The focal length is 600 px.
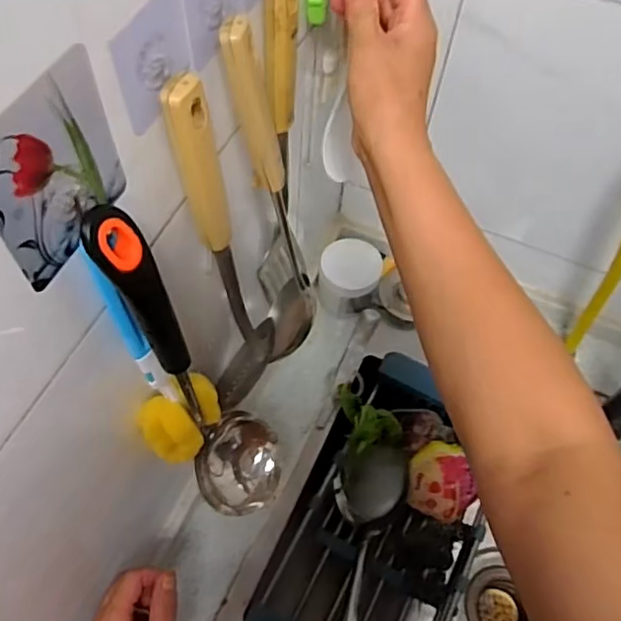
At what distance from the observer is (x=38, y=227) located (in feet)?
0.82

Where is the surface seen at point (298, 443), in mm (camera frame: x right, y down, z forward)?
(-17, 158, 710)

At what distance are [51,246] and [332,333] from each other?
54.8 cm

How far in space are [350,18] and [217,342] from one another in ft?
1.03

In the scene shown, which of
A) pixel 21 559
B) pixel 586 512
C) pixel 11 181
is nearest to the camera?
pixel 11 181

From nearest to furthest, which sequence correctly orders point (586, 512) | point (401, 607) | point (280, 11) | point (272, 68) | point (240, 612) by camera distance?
point (586, 512)
point (280, 11)
point (272, 68)
point (240, 612)
point (401, 607)

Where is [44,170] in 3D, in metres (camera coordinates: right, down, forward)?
(-0.110, -0.058, 0.241)

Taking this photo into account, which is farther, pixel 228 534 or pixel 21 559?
pixel 228 534

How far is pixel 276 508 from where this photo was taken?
2.217 feet

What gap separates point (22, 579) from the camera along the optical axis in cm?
46.2

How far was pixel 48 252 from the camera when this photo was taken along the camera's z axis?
263 mm

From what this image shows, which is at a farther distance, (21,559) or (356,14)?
(21,559)

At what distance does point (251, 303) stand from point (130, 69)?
0.35m

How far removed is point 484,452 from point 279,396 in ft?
1.36

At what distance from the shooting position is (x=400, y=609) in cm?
72.6

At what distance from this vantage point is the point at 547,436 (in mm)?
331

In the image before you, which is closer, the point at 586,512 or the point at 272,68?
the point at 586,512

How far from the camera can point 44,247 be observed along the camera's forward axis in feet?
0.85

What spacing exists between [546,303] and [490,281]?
0.49 metres

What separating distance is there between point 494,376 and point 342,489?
44.8cm

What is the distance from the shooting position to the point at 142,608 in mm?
469

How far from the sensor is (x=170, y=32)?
29.4cm

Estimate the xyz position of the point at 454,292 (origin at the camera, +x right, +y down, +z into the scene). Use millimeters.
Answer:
(85, -11, 361)
